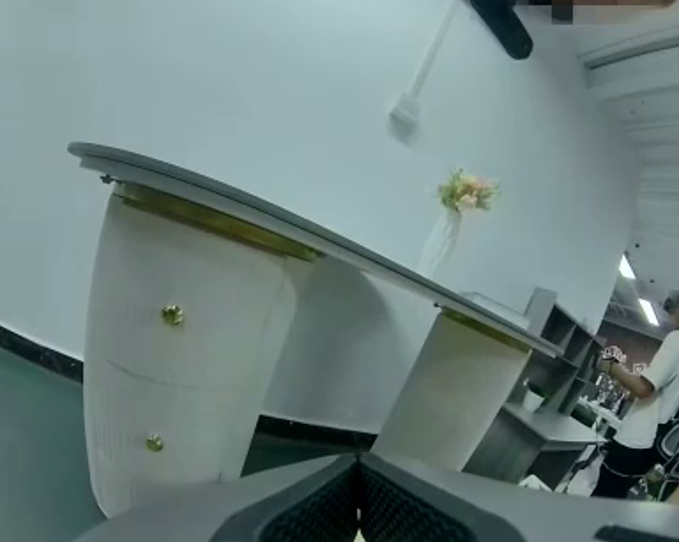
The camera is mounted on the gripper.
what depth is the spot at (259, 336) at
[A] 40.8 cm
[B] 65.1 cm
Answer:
[A]
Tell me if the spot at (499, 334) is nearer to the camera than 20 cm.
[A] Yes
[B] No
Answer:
[B]
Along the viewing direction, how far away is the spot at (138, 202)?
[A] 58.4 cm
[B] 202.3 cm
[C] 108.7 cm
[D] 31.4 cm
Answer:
[D]
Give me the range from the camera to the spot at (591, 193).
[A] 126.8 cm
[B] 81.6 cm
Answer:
[A]
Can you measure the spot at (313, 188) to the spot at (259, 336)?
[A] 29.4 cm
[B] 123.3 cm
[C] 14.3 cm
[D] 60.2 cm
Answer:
[D]
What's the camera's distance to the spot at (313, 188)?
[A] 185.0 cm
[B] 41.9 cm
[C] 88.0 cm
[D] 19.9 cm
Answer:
[C]
